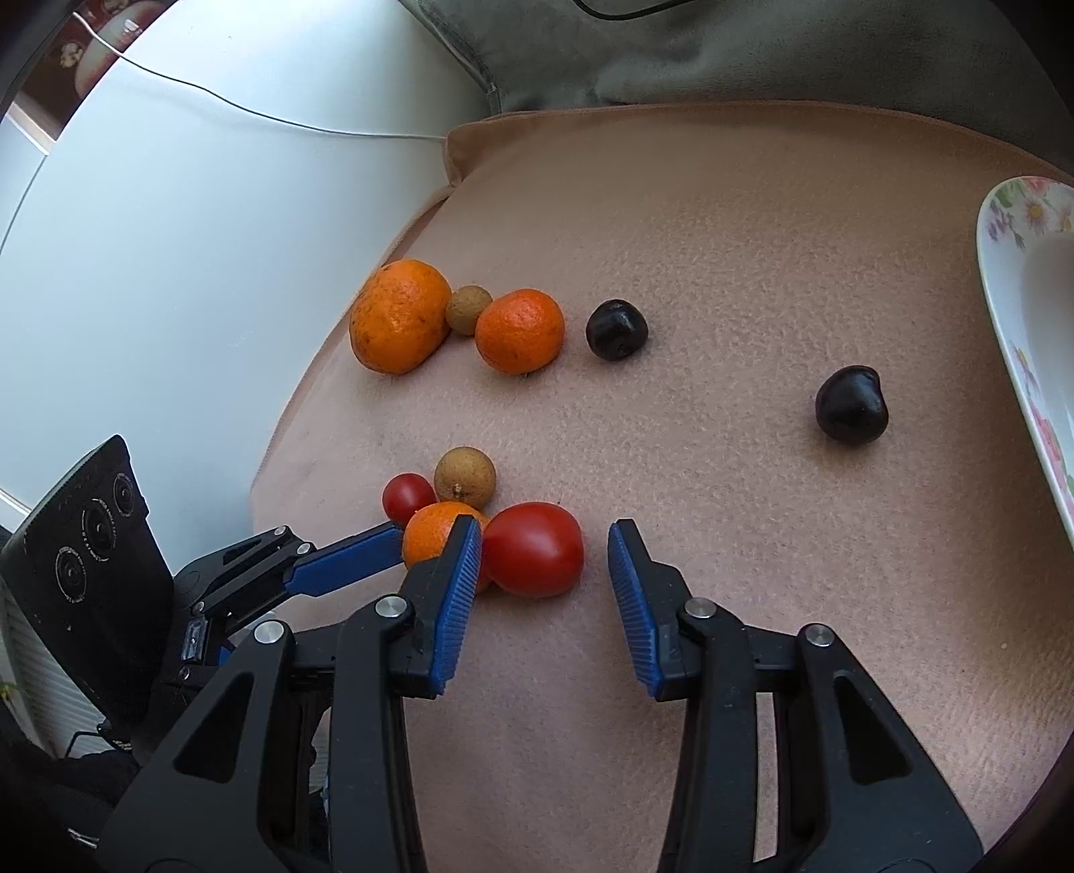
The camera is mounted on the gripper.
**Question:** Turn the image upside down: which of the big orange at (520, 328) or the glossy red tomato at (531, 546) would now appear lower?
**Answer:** the big orange

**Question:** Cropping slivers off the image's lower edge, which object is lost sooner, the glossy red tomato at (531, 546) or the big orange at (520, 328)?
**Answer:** the glossy red tomato

